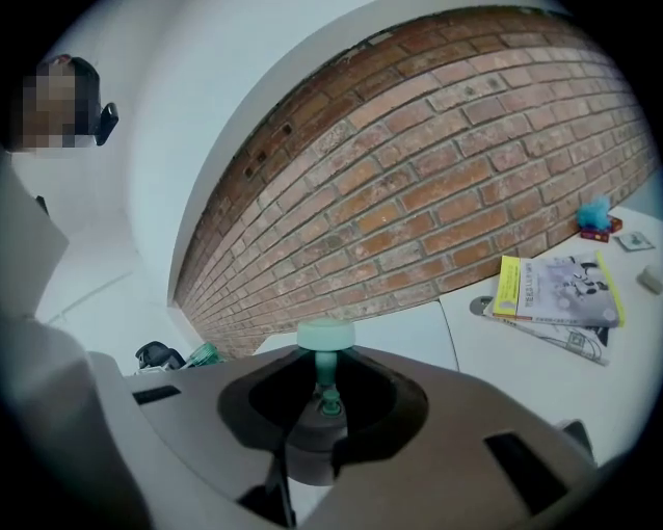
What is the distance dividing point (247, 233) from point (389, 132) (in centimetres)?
55.9

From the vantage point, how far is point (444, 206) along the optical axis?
31.0 centimetres

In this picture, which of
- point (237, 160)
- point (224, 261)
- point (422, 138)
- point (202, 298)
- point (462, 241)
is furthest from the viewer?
point (202, 298)

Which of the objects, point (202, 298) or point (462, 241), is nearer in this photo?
point (462, 241)

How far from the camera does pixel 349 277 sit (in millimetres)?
471

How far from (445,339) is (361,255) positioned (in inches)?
11.44

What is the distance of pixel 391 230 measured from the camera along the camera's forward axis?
1.238ft

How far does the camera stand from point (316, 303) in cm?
56.4

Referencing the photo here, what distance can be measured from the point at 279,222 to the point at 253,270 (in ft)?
0.881

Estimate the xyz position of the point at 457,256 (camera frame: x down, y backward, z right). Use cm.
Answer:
(-2.4, -33.6, 31.7)

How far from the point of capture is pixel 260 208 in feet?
1.620

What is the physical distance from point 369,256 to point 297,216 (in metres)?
0.241

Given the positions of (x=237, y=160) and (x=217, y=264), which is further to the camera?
(x=217, y=264)

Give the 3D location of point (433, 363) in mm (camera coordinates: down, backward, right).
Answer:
(188, -244, 200)

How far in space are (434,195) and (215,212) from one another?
0.806 meters

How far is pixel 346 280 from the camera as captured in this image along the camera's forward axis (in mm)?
478

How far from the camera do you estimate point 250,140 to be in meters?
0.403

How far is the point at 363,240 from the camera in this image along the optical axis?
0.414 metres

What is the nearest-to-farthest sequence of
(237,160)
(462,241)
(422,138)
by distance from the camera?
1. (422,138)
2. (462,241)
3. (237,160)

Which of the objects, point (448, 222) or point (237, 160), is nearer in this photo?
point (448, 222)

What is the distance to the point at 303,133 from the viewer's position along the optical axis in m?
0.351

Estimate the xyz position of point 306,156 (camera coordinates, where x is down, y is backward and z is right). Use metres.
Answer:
(-0.296, -0.377, -0.067)

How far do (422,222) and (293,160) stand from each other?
1.249 feet
